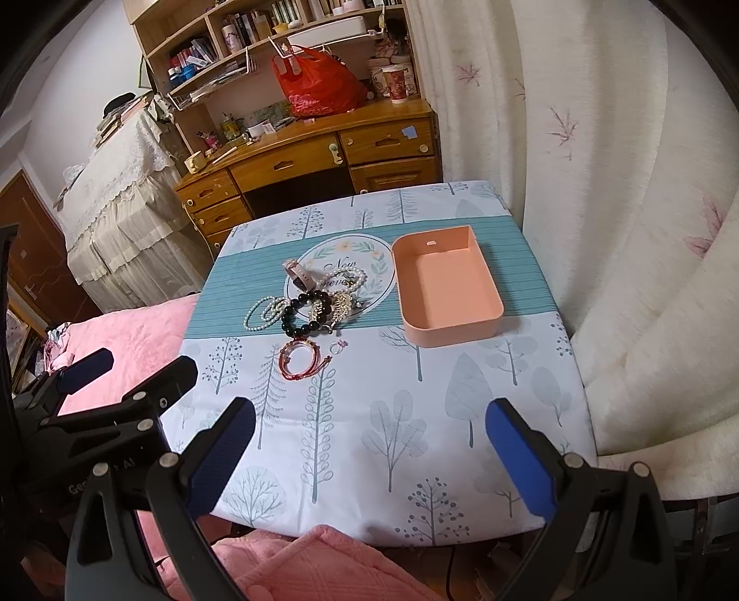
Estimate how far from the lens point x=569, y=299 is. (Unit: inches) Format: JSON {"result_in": 12.6}
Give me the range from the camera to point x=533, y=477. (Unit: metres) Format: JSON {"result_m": 0.068}
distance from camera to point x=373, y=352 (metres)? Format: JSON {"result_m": 0.380}
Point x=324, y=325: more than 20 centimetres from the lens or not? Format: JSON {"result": true}
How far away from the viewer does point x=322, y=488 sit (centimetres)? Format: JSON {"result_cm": 28.9}
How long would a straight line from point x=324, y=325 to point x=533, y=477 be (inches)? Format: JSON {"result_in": 14.3}
